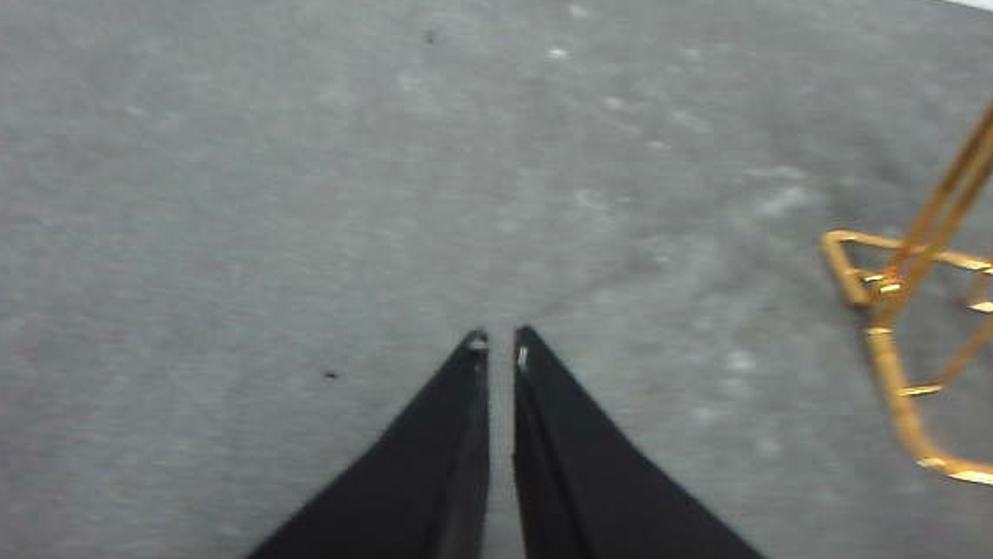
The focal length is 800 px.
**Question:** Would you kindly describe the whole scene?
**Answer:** Two dark, tapered gripper fingers reach up from the bottom of the view over a grey, lightly marked surface. On the right is part of a shiny gold-coloured wire or metal-frame object, cut off by the edge of the photo. The rest of the surface is mostly empty.

**Question:** Along the tool's pointing axis, how far past the tip is the spot @ x=913, y=322? Use millimetres. No need to be exact.
**Answer:** 195 mm

**Question:** Check whether the spot @ x=913, y=322 lies right of the TCP. Answer yes or no.
**Answer:** yes

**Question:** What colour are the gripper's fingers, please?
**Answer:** The gripper's fingers are black or very dark grey.

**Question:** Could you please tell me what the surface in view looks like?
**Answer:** It is a flat grey surface with some paler marks and a few small dark specks.

